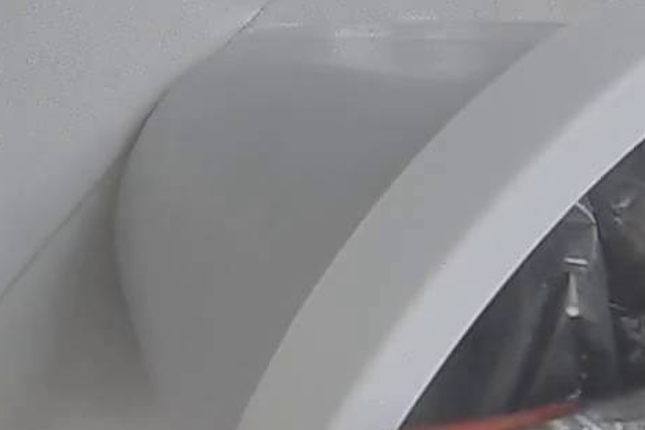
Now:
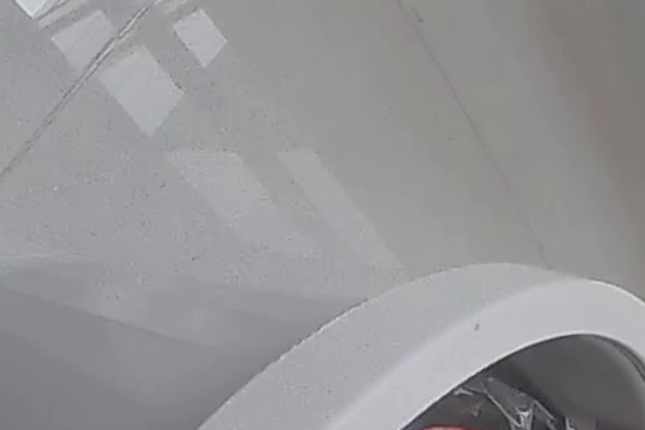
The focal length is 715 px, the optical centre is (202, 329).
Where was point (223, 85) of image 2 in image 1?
out of view
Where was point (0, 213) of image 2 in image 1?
out of view
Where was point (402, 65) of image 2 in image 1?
out of view
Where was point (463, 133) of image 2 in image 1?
out of view
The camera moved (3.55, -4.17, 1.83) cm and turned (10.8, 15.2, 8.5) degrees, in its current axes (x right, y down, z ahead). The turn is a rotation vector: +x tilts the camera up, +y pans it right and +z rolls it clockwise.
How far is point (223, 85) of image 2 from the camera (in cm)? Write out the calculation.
Match in image 1: out of view, so can't triangulate
Depth ≈ 36.3 cm
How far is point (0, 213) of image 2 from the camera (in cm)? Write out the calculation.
Match in image 1: out of view, so can't triangulate
Depth ≈ 31.2 cm
